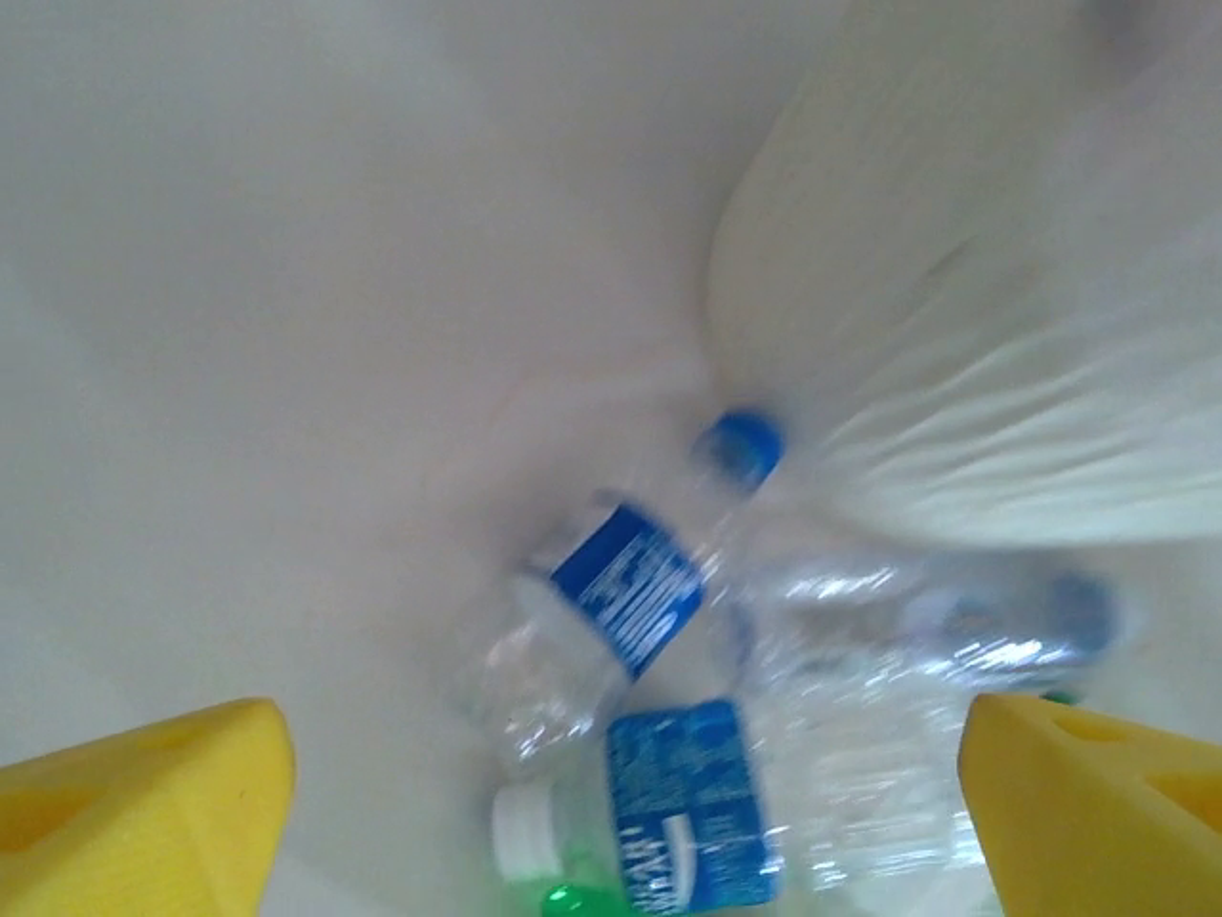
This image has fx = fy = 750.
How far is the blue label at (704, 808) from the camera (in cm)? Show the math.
Real size ≈ 4.3 cm
Endpoints: (615, 824), (756, 799)
Size in pixels = √((756 - 615)² + (824 - 799)²) = 143 px
Distance from the camera = focal length · real size / size in pixels = 750 · 4.3 / 143 = 22.6 cm
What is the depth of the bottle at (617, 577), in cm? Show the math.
Real size ≈ 5.3 cm
Endpoints: (560, 529), (680, 629)
Size in pixels = √((680 - 560)² + (629 - 529)²) = 156 px
Distance from the camera = focal length · real size / size in pixels = 750 · 5.3 / 156 = 25.5 cm
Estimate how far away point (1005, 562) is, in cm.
30.8
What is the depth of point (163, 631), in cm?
25.6
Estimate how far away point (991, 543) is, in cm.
29.2
